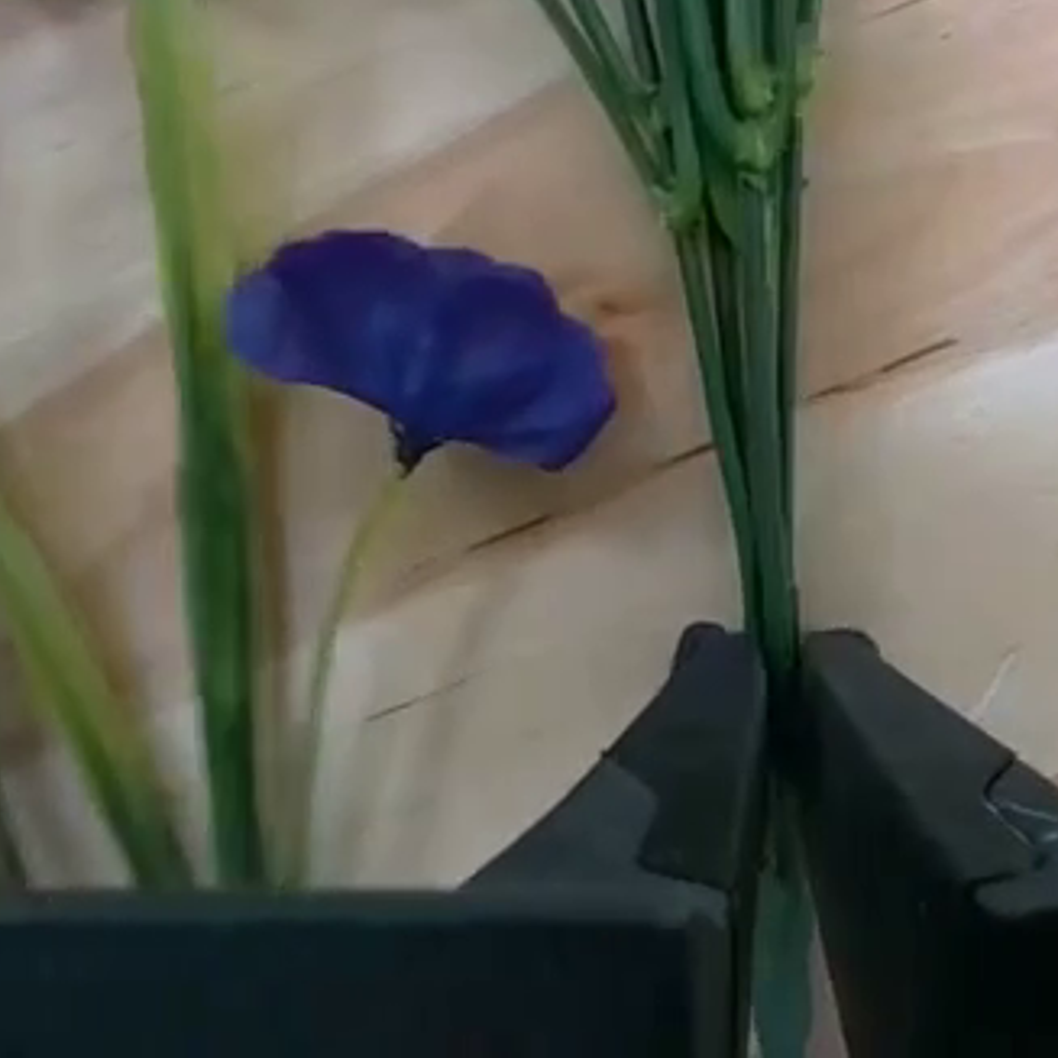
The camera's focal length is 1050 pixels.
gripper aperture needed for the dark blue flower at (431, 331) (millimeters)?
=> 21 mm
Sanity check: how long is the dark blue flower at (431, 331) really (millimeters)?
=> 38 mm
